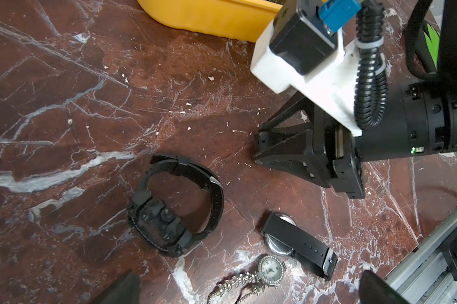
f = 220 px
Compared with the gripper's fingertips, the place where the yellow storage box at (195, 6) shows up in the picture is higher.
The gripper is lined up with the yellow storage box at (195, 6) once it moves 0.054 meters to the left and 0.118 meters up.
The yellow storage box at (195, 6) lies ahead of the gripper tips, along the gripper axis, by 0.189 meters.
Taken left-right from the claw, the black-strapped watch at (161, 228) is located 0.062 meters to the left.
